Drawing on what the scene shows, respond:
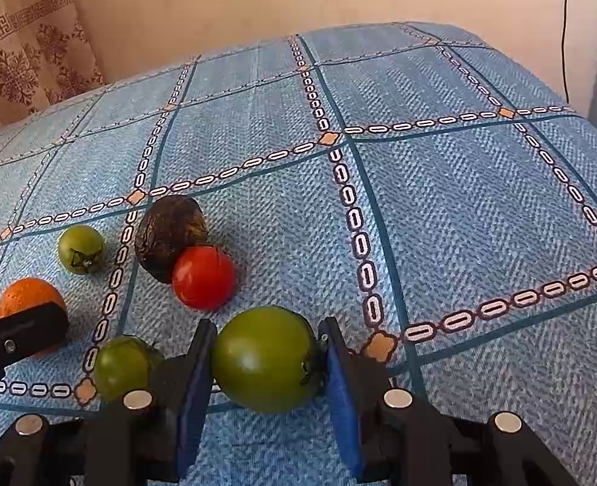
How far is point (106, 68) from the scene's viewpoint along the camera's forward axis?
0.947 metres

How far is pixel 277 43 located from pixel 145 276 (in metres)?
0.328

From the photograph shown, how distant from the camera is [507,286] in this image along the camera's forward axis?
0.441 ft

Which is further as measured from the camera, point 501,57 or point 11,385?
point 501,57

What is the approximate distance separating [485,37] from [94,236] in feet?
3.881

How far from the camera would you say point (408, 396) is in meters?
0.078

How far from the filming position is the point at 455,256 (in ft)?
0.491

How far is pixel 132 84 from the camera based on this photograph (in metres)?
0.397

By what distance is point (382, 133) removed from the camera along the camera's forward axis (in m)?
0.214

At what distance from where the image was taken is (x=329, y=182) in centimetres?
19.4

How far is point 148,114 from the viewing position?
31.2 centimetres

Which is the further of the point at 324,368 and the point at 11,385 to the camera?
the point at 11,385

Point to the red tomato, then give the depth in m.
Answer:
(203, 277), 0.147 m

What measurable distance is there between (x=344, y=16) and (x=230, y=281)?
99.4 centimetres

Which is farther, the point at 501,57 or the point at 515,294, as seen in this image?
the point at 501,57

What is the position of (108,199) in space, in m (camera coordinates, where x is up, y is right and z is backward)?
(0.029, -0.128, -0.228)

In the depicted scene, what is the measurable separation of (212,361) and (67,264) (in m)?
0.120

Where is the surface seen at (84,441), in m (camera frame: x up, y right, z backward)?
(-0.044, -0.046, -0.063)
